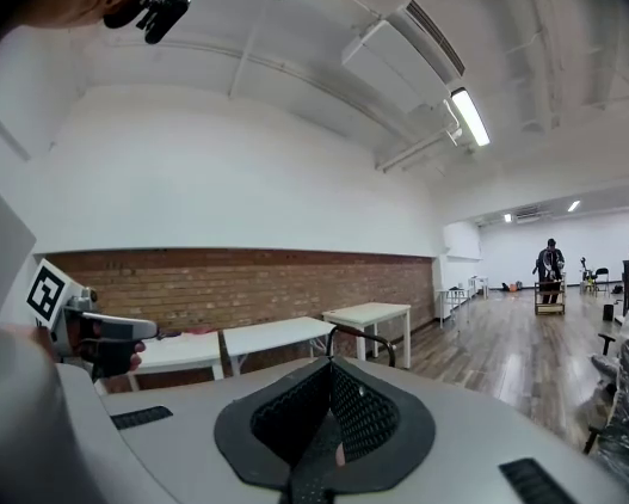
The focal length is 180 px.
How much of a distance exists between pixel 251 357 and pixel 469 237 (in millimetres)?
6569

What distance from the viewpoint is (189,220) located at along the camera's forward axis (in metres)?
1.264

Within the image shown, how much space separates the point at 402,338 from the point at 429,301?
1139 millimetres

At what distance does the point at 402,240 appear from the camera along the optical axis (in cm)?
261.7

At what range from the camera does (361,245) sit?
2.127m

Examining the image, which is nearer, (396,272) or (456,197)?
(396,272)

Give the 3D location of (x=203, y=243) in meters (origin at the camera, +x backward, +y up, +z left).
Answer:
(-1.298, 0.082, 0.858)

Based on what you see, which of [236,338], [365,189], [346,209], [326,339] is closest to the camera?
[236,338]

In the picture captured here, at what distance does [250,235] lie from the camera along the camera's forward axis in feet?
4.908

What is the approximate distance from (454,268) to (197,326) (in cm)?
510.1

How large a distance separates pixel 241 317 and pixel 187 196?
1087 millimetres

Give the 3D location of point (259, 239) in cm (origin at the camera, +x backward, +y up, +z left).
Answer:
(-153.1, 11.1, 47.1)

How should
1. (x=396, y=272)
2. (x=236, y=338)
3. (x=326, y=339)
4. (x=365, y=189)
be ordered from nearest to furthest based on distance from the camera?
1. (x=236, y=338)
2. (x=326, y=339)
3. (x=365, y=189)
4. (x=396, y=272)

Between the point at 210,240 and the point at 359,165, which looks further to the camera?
the point at 359,165

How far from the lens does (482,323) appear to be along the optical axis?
245.0 centimetres

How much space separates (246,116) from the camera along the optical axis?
1618mm

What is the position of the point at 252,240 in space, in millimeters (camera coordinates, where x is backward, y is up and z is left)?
(-1497, 100, 523)

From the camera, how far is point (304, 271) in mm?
1846

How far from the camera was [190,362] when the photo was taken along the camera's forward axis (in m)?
0.747

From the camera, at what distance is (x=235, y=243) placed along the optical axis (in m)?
1.426

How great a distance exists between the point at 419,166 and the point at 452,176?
2.655 ft

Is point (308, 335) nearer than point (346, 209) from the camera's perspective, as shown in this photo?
Yes

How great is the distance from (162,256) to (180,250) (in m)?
0.153
